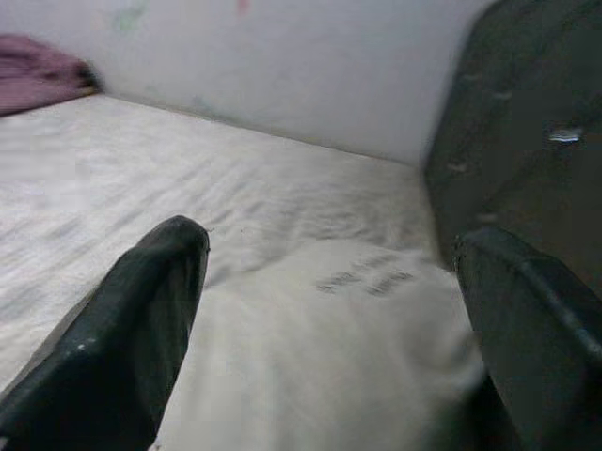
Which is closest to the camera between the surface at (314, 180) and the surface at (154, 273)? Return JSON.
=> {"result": "surface at (154, 273)"}
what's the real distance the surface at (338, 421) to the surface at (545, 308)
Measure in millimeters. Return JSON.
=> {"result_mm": 270}
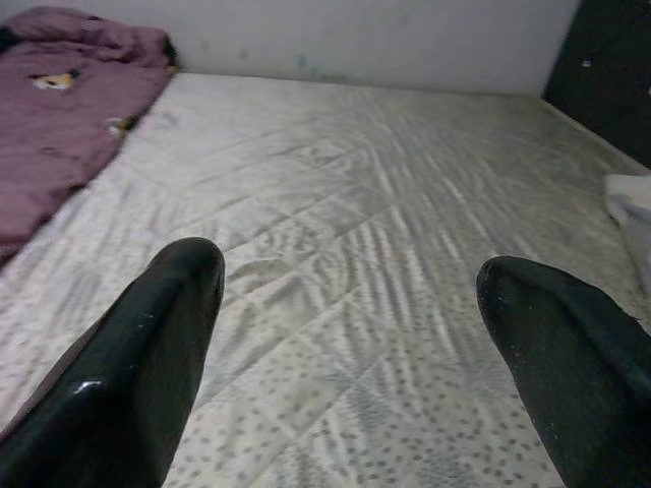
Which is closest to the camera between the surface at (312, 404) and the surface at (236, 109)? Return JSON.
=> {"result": "surface at (312, 404)"}
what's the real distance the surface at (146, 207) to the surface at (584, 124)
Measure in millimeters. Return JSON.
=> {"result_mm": 1199}
